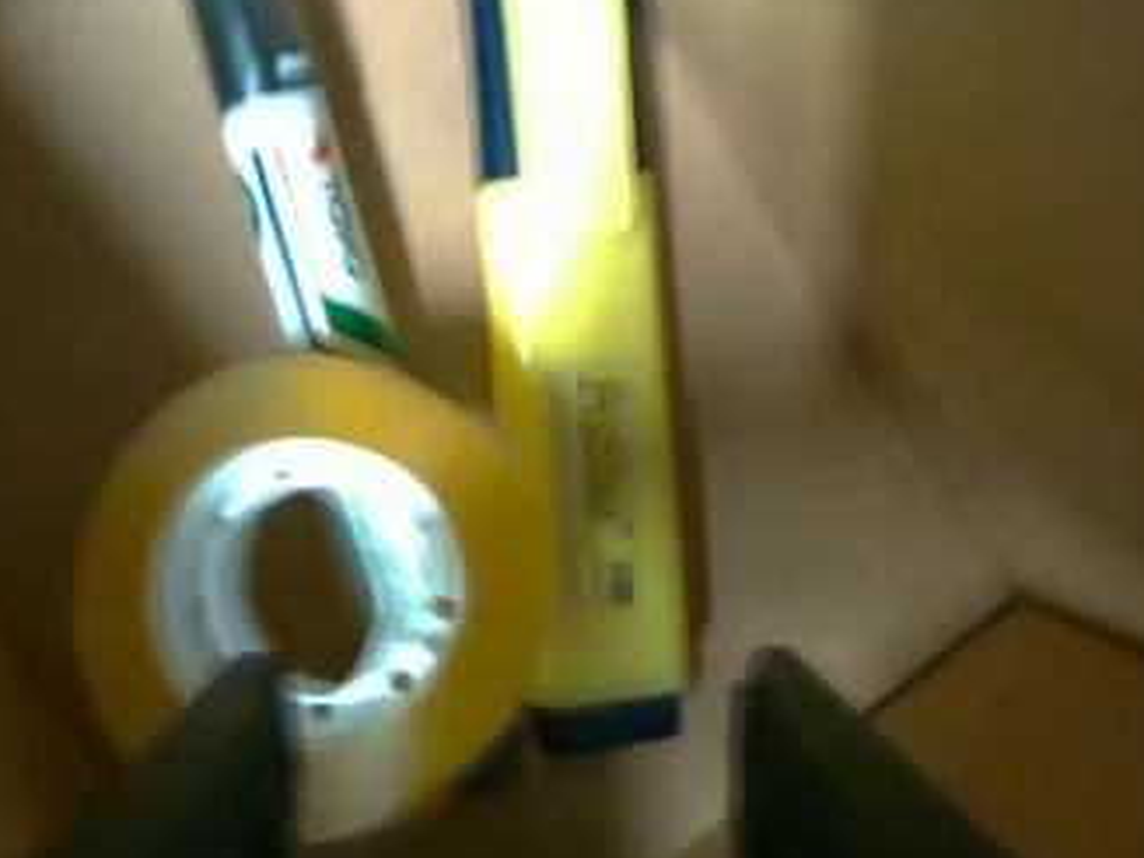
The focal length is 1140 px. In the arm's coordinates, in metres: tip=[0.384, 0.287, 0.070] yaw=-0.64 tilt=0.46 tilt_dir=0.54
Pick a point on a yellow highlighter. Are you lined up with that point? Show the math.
Yellow highlighter: pixel (565, 208)
Going straight down, the gripper lands at: (447, 615)
Error right in the picture ≈ 0.018 m
Error up in the picture ≈ 0.051 m
Picture right, in the arm's axes = (cos(yaw), sin(yaw)) = (cos(-0.64), sin(-0.64)) = (0.802, -0.597)
Picture up, in the arm's axes = (-sin(yaw), cos(yaw)) = (0.597, 0.802)
Move = error right × picture right + error up × picture up = 0.018 × (0.802, -0.597) + 0.051 × (0.597, 0.802) = (0.045, 0.030) m
Target = tip + move = (0.384, 0.287) + (0.045, 0.030) = (0.429, 0.317) m
Length of the move = √(0.045² + 0.030²) = 0.054 m
Lined up (within 0.02 m)? 0.054 ≥ 0.02, so no
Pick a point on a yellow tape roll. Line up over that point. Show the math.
Yellow tape roll: pixel (306, 421)
Going straight down, the gripper lands at: (447, 615)
Error right in the picture ≈ -0.017 m
Error up in the picture ≈ 0.023 m
Picture right, in the arm's axes = (cos(yaw), sin(yaw)) = (cos(-0.64), sin(-0.64)) = (0.802, -0.597)
Picture up, in the arm's axes = (-sin(yaw), cos(yaw)) = (0.597, 0.802)
Move = error right × picture right + error up × picture up = -0.017 × (0.802, -0.597) + 0.023 × (0.597, 0.802) = (0.000, 0.029) m
Target = tip + move = (0.384, 0.287) + (0.000, 0.029) = (0.384, 0.316) m
Length of the move = √(0.000² + 0.029²) = 0.029 m
Already lined up (within 0.02 m)? 0.029 ≥ 0.02, so no
